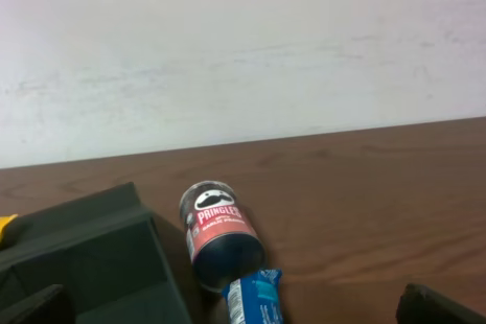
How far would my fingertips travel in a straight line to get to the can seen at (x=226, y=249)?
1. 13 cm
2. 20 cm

2.

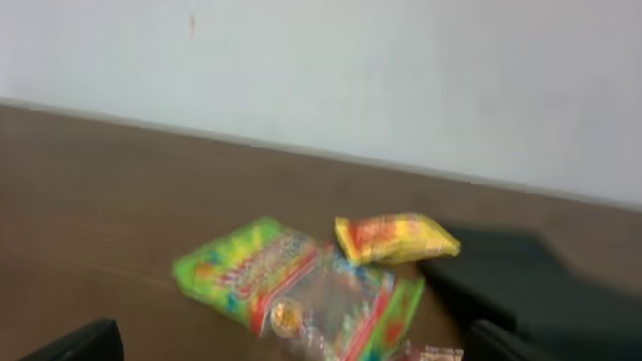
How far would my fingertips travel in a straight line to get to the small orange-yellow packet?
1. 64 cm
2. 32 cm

2.

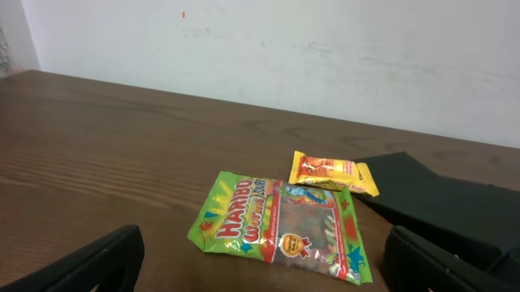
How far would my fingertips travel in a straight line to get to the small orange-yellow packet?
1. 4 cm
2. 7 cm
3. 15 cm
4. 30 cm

4.

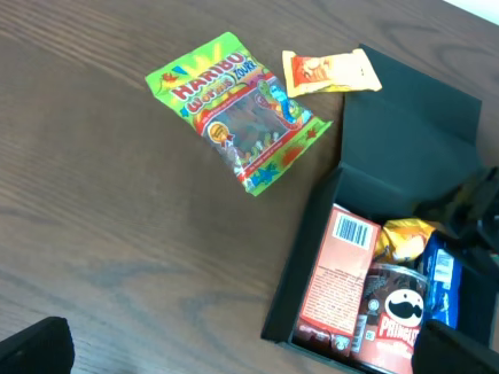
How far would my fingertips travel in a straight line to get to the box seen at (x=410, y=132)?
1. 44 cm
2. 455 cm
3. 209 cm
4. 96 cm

1.

